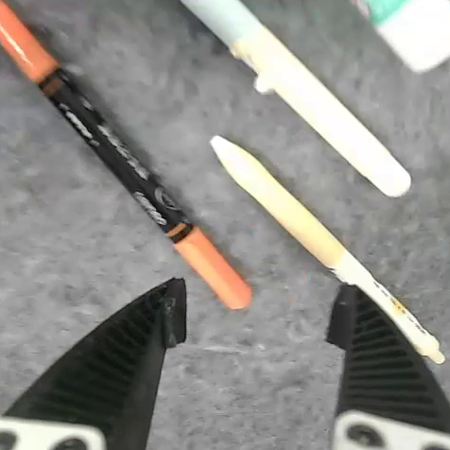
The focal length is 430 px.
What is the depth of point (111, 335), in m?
0.10
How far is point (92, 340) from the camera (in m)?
0.10
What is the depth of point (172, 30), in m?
0.15
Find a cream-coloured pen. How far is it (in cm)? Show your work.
Pixel: (243, 166)
Opposite edges: (319, 259), (337, 240)
Apparent size = √((337 − 319)² + (259 − 240)²) = 26 px
True size ≈ 1.1 cm
Depth = focal length × true size / apparent size = 430 × 1.1 / 26 = 18.2 cm
